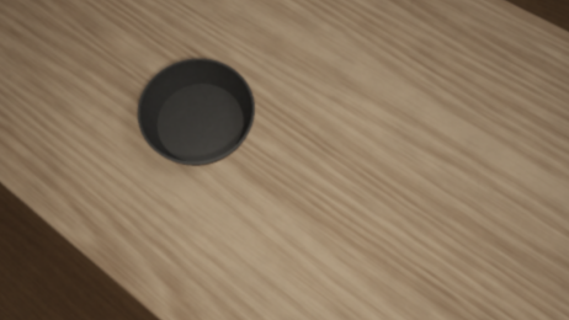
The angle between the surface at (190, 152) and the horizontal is 0 deg.
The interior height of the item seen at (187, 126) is 4 cm.
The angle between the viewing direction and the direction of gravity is 19 deg.
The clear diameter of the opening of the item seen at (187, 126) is 14 cm.
